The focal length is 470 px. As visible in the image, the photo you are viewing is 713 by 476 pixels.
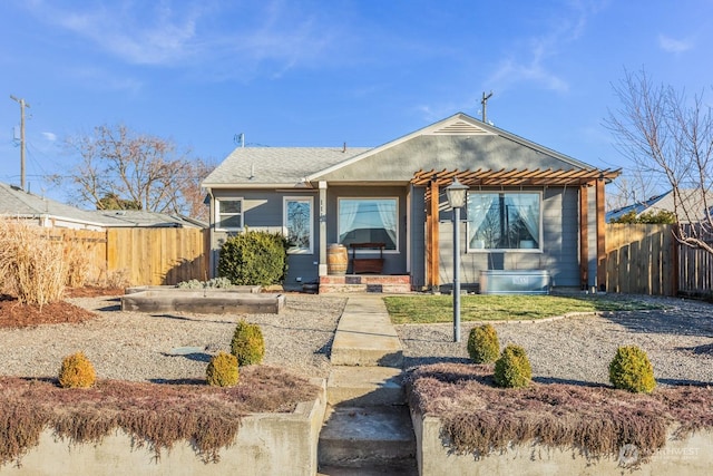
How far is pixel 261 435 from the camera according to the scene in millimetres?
3070

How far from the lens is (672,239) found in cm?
1184

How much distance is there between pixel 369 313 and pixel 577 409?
4.63 metres

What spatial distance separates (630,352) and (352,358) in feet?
8.47

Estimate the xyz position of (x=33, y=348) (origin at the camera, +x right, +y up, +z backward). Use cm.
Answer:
(-377, -129, -544)

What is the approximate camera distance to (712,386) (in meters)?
4.11

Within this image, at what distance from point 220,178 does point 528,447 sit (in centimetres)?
1140

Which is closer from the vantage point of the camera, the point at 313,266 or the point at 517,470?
the point at 517,470

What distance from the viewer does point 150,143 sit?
100 ft

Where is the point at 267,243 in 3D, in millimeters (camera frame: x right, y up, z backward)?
(-2214, -139, -11648)

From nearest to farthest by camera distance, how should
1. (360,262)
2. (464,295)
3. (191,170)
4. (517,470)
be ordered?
(517,470)
(464,295)
(360,262)
(191,170)

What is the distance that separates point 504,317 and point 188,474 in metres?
5.65

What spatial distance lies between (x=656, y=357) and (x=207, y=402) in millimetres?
4717

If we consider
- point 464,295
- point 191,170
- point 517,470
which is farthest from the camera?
point 191,170

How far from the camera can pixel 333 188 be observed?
13039 millimetres

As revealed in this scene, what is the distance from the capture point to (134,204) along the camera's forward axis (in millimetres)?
30625

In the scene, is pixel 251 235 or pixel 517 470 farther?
pixel 251 235

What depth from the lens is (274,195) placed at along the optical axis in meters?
13.1

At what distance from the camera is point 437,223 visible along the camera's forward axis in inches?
434

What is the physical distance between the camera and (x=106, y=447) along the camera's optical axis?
120 inches

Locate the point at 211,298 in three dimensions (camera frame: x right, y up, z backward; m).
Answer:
(-2.49, -1.03, -7.97)

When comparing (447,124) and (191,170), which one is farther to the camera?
(191,170)

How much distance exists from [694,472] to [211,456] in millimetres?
3136
